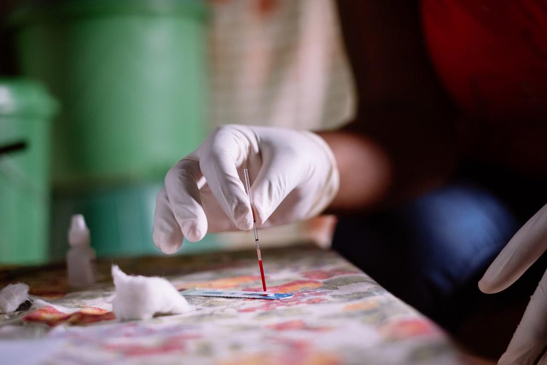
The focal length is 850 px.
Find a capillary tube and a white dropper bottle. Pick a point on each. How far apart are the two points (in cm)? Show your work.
Capillary tube: pixel (255, 227), depth ≈ 57.5 cm
White dropper bottle: pixel (80, 254), depth ≈ 63.0 cm
Gap in the image plane ≈ 13.2 cm
Depth gap = 63.0 - 57.5 = 5.5 cm
Distance = √(gap in the image plane² + depth gap²) = √(13.2² + 5.5²) = 14.3 cm
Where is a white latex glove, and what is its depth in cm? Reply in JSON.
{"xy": [222, 190], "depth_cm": 55.8}
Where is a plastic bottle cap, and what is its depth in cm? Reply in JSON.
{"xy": [78, 231], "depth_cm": 63.9}
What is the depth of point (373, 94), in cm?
85.3
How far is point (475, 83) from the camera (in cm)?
75.3
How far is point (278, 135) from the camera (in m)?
0.65
